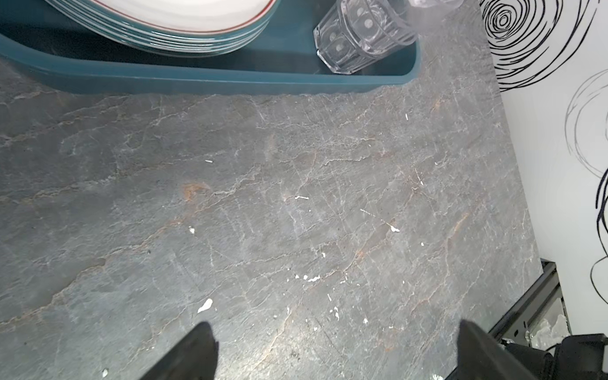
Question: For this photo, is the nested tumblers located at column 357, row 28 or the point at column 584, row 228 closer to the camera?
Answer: The nested tumblers located at column 357, row 28 is closer to the camera.

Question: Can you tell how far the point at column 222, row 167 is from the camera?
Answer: 10.2 inches, roughly.

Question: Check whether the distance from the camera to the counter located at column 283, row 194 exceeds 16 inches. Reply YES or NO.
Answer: NO

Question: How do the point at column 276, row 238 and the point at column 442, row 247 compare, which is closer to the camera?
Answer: The nearer one is the point at column 276, row 238.

